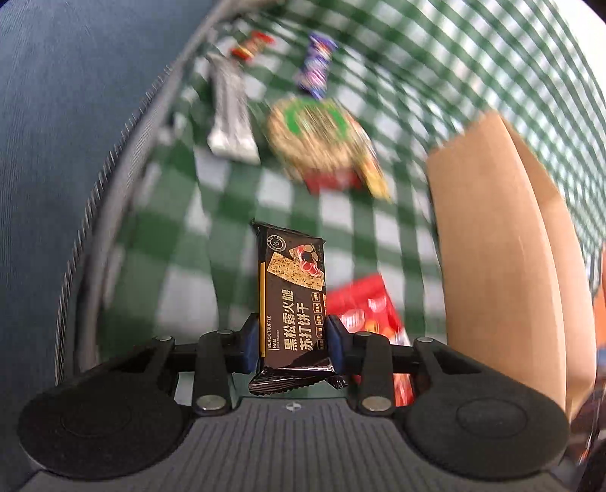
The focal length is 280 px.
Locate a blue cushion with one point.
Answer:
[68, 114]

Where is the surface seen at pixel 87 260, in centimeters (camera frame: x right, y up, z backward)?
(-11.5, -0.4, -12.6)

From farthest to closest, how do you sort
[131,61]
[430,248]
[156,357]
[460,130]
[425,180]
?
1. [460,130]
2. [425,180]
3. [430,248]
4. [131,61]
5. [156,357]

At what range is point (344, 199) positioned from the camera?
255 mm

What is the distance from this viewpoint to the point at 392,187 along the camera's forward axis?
0.296 m

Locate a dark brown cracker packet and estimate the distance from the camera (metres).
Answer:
[292,299], 0.148 metres

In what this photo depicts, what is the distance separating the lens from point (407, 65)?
14.98 inches

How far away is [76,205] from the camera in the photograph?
10.4cm

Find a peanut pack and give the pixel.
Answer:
[314, 133]

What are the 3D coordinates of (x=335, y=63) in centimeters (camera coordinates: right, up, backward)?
(5.6, 26.9, -33.2)

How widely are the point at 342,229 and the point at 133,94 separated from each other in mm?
193

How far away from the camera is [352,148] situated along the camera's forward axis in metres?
0.229

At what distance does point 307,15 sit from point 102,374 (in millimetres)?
500

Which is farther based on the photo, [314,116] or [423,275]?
[423,275]

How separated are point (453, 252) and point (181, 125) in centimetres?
29.0

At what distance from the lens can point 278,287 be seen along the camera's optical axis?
0.149 meters

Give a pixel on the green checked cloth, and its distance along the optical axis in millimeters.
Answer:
(182,235), 156 millimeters

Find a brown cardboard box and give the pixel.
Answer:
(500, 242)

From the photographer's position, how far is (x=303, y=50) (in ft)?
1.028

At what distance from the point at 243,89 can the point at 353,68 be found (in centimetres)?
21.7

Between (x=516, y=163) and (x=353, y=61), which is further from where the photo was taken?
(x=353, y=61)

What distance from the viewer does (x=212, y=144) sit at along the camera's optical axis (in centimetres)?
19.8
